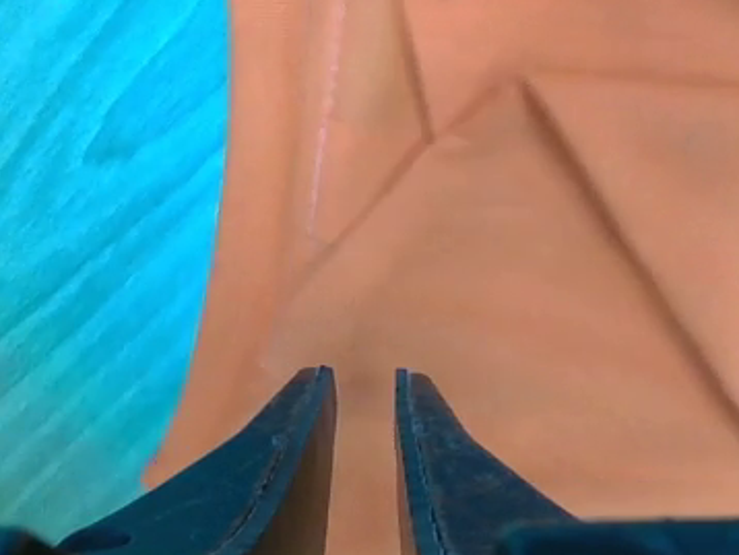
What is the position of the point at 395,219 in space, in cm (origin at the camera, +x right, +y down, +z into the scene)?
(0.6, -1.3, 18.5)

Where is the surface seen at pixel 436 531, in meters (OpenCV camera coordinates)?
(0.006, 0.024, 0.075)

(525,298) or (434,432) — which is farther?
(525,298)

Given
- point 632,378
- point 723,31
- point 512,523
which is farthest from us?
point 632,378

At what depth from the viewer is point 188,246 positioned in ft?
0.644

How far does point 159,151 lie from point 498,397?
0.324 ft

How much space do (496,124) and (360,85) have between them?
0.103 ft

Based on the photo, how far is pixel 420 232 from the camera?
18.5 cm

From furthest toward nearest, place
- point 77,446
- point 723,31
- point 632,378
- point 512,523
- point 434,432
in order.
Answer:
point 77,446 > point 632,378 > point 723,31 > point 434,432 > point 512,523

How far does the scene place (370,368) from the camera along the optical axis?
0.194m

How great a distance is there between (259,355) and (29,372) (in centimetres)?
6.3

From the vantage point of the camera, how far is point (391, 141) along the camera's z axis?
0.181 metres

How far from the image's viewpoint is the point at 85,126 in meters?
0.194

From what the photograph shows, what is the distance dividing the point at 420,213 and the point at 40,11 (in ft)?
0.326

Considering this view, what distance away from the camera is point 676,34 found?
16.5 centimetres

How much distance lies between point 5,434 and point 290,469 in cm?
15.2

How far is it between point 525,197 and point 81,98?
4.17 inches

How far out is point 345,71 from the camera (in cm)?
17.9

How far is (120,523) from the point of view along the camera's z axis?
79 millimetres

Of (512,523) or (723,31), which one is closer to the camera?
(512,523)

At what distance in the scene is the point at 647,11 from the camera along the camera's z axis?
0.542 feet

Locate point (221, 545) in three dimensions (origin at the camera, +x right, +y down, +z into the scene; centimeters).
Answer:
(-1.3, 2.4, 7.0)

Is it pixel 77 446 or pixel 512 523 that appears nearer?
pixel 512 523
